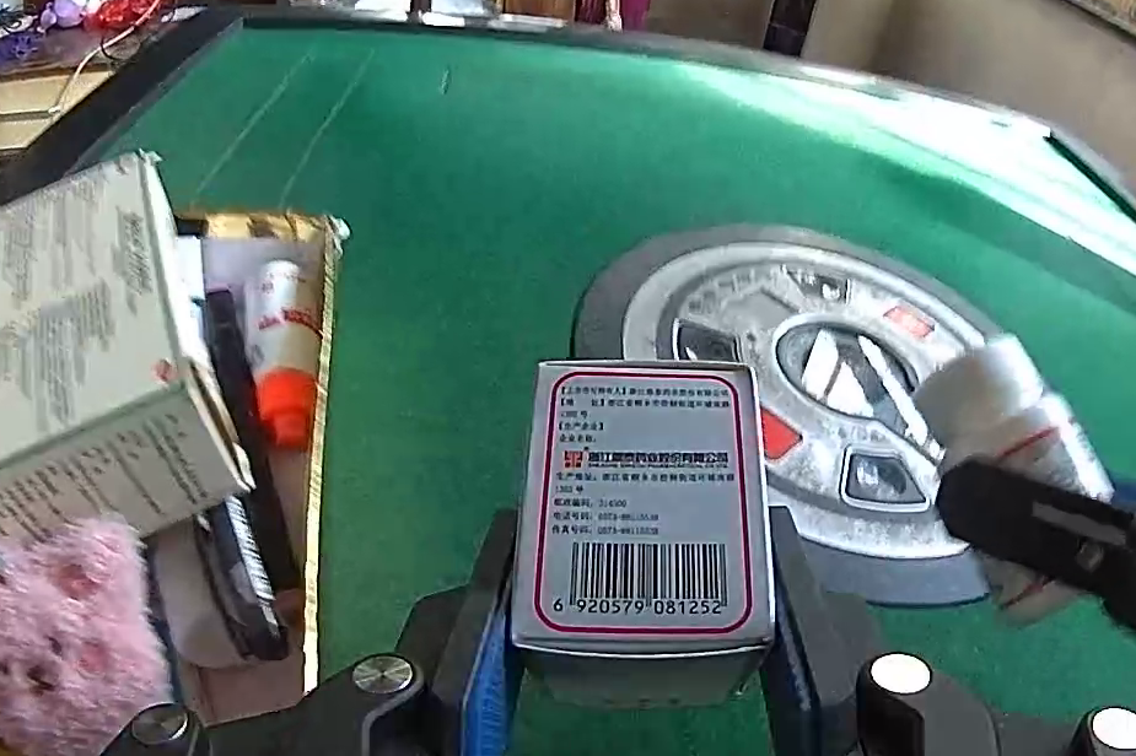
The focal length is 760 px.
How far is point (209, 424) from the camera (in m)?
0.140
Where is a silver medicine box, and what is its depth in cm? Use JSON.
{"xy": [642, 493], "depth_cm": 9.9}
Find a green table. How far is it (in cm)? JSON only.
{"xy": [505, 200], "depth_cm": 37.1}
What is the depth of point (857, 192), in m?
0.461
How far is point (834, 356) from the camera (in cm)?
31.7
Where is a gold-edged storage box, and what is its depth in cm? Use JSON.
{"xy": [319, 298], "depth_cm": 23.2}
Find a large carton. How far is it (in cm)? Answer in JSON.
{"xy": [80, 347], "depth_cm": 12.9}
